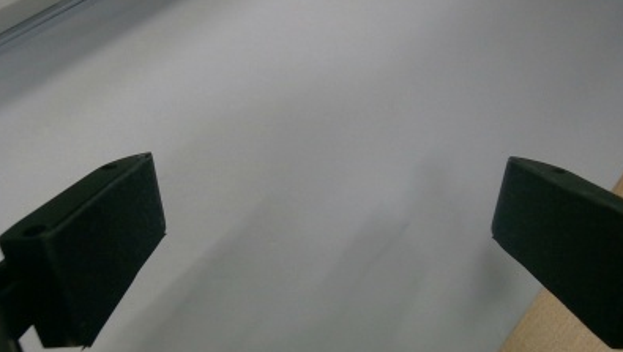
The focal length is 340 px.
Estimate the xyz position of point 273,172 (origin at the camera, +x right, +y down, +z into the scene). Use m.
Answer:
(-0.015, -0.001, 0.135)

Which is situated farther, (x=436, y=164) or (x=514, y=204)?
(x=436, y=164)

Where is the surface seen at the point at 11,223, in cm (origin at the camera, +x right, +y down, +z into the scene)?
(-11.3, 1.8, 12.6)

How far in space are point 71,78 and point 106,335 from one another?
12.1 cm

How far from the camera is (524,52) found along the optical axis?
6.39 inches

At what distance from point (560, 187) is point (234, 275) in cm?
9.6

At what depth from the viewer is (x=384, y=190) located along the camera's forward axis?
0.431ft

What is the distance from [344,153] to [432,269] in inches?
2.12

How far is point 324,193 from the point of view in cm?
13.1

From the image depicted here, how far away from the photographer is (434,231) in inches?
4.88

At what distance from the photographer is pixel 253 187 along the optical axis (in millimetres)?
133

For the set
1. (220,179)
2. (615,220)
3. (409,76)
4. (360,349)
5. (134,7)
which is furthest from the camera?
(134,7)

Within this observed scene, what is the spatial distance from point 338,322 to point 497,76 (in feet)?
0.42

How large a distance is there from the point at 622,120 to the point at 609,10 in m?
0.07

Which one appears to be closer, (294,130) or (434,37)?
(294,130)

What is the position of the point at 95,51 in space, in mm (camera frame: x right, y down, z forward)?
(-108, -62, 168)

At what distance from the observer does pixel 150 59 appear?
0.540 ft

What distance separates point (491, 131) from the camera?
0.469ft

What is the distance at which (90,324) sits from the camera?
63 millimetres

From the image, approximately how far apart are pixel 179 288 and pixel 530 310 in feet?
0.38

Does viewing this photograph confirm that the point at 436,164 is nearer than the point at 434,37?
Yes

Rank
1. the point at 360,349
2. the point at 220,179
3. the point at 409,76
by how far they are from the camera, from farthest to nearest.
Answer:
the point at 409,76, the point at 220,179, the point at 360,349

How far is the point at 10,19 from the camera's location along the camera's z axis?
0.540 ft
